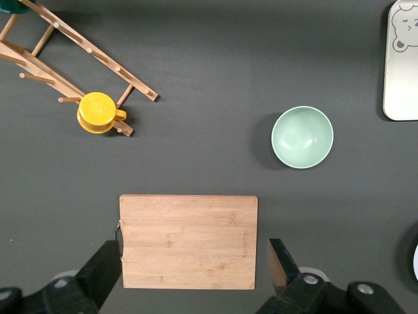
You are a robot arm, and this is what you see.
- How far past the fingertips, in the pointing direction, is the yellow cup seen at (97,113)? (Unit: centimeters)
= 33.6
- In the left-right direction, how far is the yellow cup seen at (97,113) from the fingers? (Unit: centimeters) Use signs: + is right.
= -21.0
